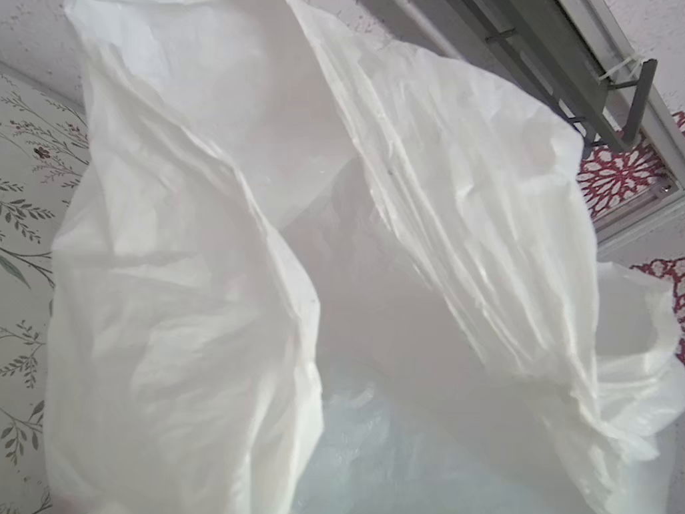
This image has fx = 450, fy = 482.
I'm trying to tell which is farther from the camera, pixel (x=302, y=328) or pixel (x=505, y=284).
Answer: pixel (x=505, y=284)
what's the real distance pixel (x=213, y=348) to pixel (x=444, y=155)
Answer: 9.2 centimeters
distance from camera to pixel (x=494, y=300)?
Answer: 14.3 centimeters
